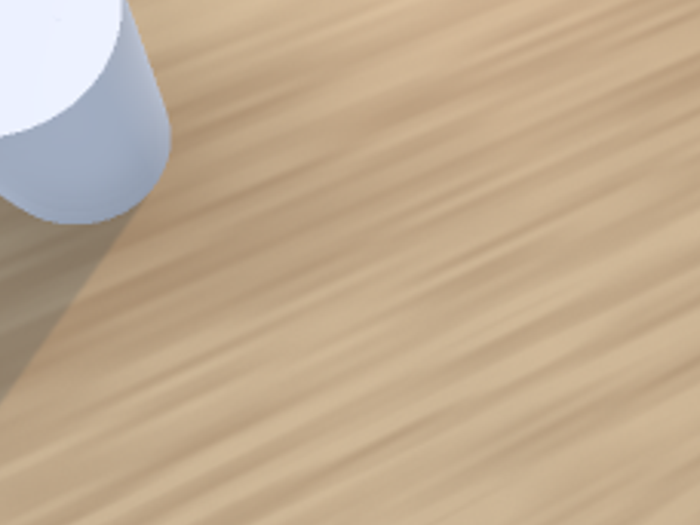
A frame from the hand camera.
From the lens, the spot at pixel [265, 26] is about 0.230 m away.
The z-distance from the camera to the spot at pixel [548, 201] is 0.231 m.
The spot at pixel [210, 501] and the spot at pixel [548, 201] sit about 0.093 m from each other.
In camera coordinates, the spot at pixel [670, 495] has a depth of 0.227 m.
The camera sees the spot at pixel [422, 16] at a depth of 0.233 m.
Taking depth into account, the spot at pixel [670, 495] and the spot at pixel [422, 16] are 0.119 m apart.
